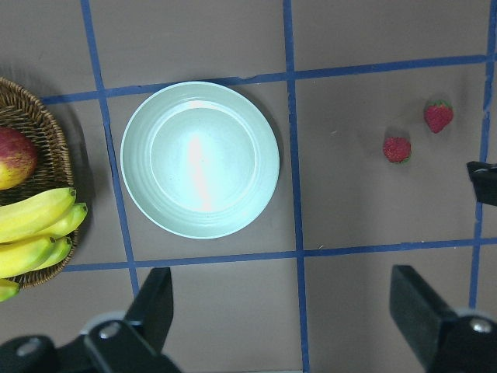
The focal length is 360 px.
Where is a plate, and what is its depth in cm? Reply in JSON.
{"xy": [200, 158], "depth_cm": 46.4}
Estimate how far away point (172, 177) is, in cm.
47.1
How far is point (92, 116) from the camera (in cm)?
46.3
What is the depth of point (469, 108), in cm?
44.6
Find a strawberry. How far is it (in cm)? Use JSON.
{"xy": [439, 113], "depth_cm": 42.1}
